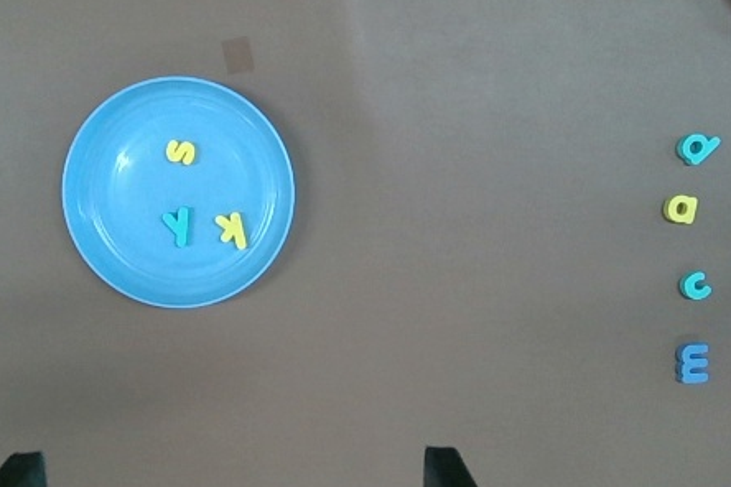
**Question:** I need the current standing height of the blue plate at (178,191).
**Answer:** 1.9 cm

